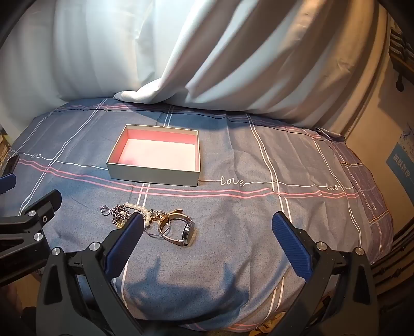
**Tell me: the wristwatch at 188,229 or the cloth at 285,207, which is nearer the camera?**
The wristwatch.

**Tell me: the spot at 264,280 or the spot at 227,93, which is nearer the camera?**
The spot at 264,280.

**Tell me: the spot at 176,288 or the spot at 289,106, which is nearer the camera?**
The spot at 176,288.

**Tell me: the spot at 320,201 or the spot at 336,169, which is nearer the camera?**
The spot at 320,201.

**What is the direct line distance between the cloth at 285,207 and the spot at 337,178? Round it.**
Roughly 34 cm.

